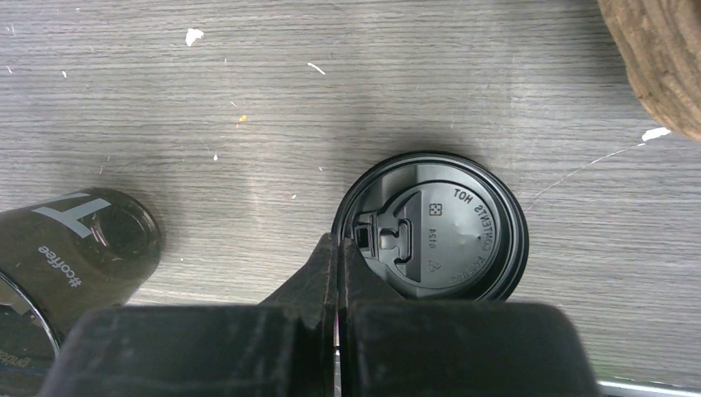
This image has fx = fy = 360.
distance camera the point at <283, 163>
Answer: 20 cm
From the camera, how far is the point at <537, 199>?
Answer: 18 cm
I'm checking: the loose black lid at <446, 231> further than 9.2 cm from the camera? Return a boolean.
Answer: True
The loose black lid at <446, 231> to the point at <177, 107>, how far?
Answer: 16 cm
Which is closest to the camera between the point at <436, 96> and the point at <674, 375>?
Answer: The point at <436, 96>
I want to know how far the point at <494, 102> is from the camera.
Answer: 17 cm
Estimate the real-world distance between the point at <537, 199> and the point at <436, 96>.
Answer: 8 cm
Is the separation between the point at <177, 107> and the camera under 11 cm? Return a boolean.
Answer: False
